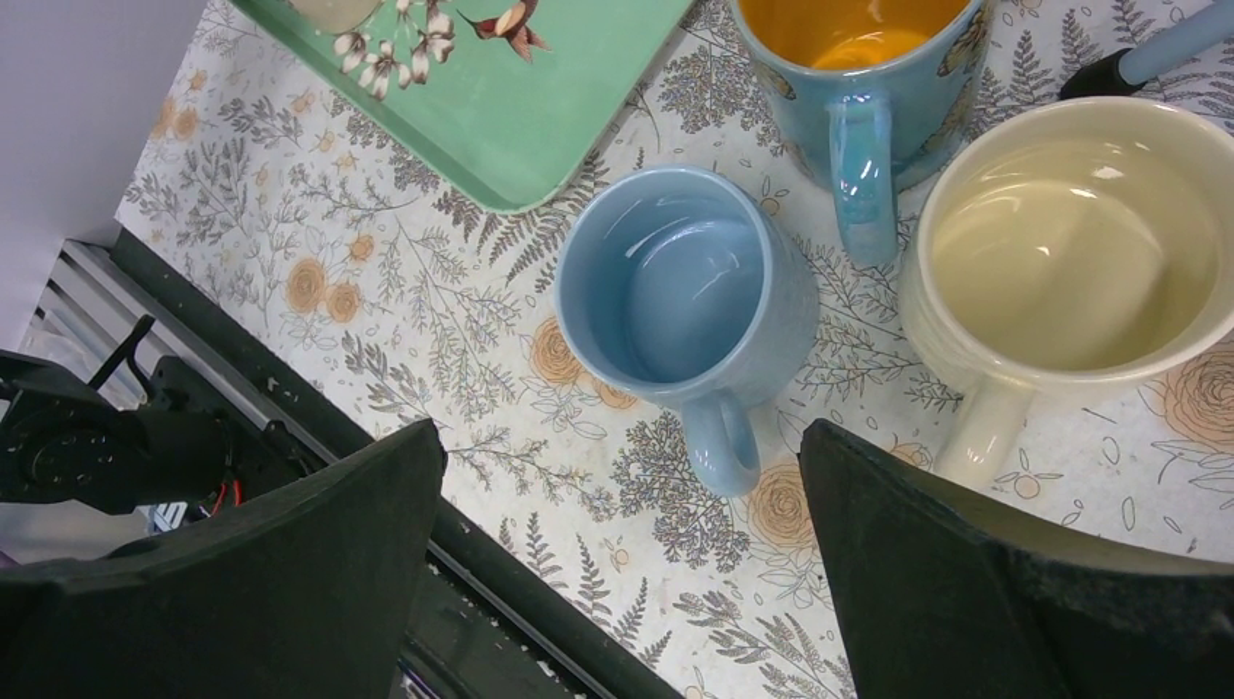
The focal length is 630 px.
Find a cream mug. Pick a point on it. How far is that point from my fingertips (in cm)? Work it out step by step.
Where the fingertips would meet: at (619, 434), depth ≈ 14.9 cm
Cream mug: at (1068, 275), depth ≈ 25.8 cm
Forward = object depth - fingertip depth = 25.8 - 14.9 = 10.9 cm
Right of the fingertips ≈ 18.6 cm
Down from the fingertips ≈ -5.2 cm
Distance = sqrt(forward^2 + right^2 + down^2) = sqrt(10.9^2 + 18.6^2 + (-5.2)^2) = 22.2 cm
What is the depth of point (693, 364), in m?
0.318
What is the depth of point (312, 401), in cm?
43.6
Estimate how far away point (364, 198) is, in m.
0.430
